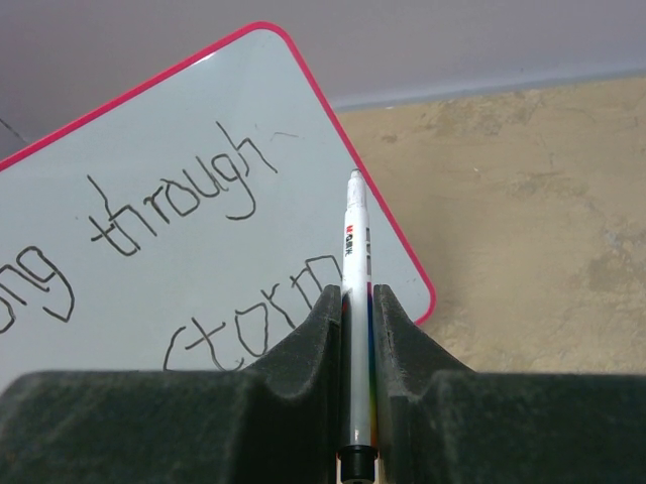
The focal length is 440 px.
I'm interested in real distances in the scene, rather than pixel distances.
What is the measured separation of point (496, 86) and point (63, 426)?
68.5cm

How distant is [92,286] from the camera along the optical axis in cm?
35.6

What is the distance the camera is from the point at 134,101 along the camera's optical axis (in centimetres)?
34.2

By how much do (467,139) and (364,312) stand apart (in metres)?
0.501

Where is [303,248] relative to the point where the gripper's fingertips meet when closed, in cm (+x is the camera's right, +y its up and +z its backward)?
(-2.8, 1.2, -23.3)

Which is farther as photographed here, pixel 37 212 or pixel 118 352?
pixel 118 352

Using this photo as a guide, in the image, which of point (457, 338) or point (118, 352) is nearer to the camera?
point (118, 352)

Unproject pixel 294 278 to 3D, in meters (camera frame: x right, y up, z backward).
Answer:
(-0.024, -0.032, -0.385)

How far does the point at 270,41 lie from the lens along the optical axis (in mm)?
352

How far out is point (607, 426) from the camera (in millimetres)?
29

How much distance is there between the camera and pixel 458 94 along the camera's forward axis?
630 mm

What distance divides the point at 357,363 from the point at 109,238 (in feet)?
0.998

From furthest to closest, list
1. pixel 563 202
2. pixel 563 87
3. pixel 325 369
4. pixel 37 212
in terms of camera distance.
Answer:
1. pixel 563 87
2. pixel 563 202
3. pixel 37 212
4. pixel 325 369

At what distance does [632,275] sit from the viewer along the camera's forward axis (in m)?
0.397

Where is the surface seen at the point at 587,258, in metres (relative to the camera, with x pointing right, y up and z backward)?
(0.270, -0.017, -0.421)

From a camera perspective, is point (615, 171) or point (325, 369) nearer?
point (325, 369)

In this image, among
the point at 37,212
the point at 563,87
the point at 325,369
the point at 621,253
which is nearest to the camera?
the point at 325,369

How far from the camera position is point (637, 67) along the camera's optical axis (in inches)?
21.93

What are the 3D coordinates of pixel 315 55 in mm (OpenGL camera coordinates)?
(-9, 269, -641)

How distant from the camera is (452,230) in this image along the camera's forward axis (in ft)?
1.611

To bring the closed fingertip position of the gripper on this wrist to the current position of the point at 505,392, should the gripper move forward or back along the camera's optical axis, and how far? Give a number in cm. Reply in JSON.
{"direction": "back", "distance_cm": 11.7}

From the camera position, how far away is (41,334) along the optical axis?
1.163ft

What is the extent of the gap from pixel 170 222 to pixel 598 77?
584mm

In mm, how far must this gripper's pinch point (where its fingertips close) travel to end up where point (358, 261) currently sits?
11

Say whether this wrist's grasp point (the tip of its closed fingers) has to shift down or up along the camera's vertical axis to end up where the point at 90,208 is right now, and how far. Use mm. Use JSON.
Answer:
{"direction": "up", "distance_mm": 43}

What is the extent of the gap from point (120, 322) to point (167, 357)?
4.7 cm

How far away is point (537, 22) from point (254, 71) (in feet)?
1.339
